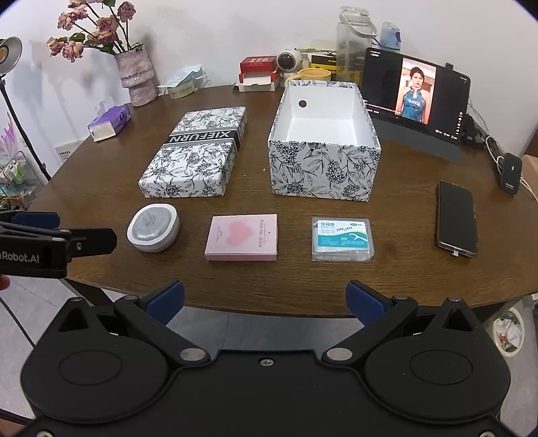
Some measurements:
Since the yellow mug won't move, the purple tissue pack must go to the right in the image to meet it.
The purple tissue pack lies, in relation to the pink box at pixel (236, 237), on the left side of it in the image.
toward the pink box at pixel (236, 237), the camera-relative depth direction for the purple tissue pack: closer
